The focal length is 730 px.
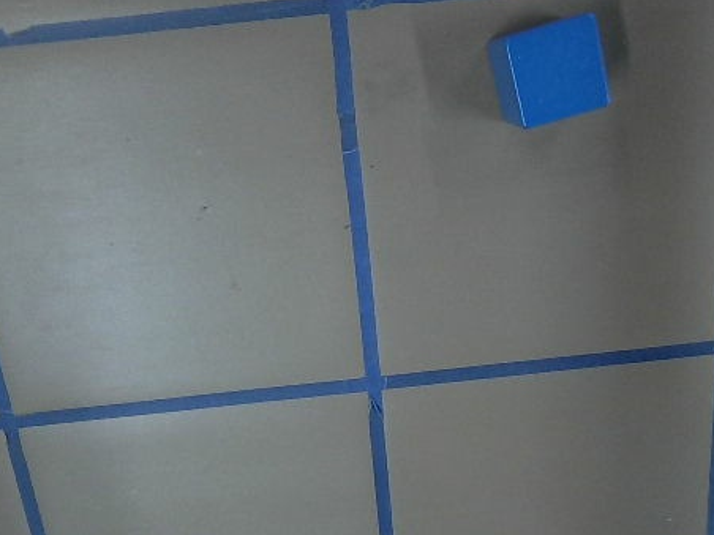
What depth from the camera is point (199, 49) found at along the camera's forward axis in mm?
434

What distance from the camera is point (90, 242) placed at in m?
0.462

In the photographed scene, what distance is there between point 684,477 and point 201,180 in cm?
39.2

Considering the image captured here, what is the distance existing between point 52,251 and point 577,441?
14.57 inches

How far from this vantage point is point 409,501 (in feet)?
1.693

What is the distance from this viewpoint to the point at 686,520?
0.525 m

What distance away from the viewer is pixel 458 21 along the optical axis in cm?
43.3

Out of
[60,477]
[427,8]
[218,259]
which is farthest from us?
[60,477]

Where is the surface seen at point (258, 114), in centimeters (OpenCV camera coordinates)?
(-5.9, -9.1, 44.4)

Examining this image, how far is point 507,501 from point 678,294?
7.33 inches

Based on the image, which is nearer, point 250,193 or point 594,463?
point 250,193

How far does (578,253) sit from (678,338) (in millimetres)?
94

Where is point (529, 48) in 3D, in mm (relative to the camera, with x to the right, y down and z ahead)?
(91, -116, 390)

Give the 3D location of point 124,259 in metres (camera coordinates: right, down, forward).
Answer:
(-0.146, -0.005, 0.465)

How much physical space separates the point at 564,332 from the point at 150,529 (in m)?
0.320

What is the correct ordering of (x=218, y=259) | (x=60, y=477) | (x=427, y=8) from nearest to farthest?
(x=427, y=8) < (x=218, y=259) < (x=60, y=477)

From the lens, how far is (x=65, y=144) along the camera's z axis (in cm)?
44.6

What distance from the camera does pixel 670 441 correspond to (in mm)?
508

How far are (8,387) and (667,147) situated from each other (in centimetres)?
44.9

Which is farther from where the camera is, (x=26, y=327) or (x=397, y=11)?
(x=26, y=327)

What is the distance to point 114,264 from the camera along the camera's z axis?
0.466m

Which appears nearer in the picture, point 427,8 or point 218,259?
point 427,8

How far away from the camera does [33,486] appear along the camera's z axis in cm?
50.5
